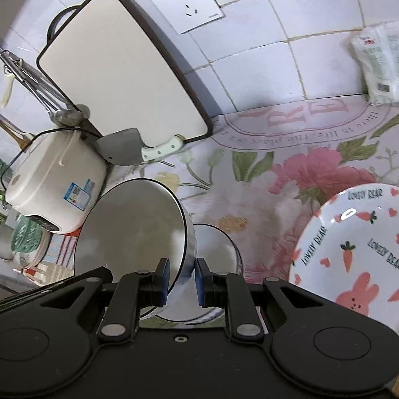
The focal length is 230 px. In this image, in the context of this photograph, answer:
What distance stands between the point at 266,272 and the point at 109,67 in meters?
0.439

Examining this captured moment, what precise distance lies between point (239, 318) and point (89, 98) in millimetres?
524

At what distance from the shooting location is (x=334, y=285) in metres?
0.201

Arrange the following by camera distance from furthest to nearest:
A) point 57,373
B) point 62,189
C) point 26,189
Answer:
point 62,189
point 26,189
point 57,373

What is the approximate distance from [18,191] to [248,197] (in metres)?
0.478

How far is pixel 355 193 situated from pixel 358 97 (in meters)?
0.250

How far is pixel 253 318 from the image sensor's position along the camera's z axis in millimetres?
61

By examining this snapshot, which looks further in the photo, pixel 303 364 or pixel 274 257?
pixel 274 257

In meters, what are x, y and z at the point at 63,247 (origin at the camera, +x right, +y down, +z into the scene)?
(-0.376, 0.132, 0.546)

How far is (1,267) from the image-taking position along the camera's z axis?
1.214 metres

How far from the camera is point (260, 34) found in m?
0.298

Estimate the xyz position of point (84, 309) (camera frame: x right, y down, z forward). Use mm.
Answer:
(-38, 37, 63)

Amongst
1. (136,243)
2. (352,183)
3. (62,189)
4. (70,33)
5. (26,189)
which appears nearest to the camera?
(136,243)

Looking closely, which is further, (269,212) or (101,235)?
(269,212)

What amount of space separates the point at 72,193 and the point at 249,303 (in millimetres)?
520

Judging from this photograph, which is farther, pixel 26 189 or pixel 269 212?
pixel 26 189

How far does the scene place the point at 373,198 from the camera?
0.676ft

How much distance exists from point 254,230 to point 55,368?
0.298 metres

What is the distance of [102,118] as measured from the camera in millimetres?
481

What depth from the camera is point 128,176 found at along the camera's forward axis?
20.86 inches

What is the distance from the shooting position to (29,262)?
1.920ft

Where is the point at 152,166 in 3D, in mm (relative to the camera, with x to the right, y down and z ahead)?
(-105, -75, 502)

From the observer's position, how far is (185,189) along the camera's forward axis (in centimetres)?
42.0
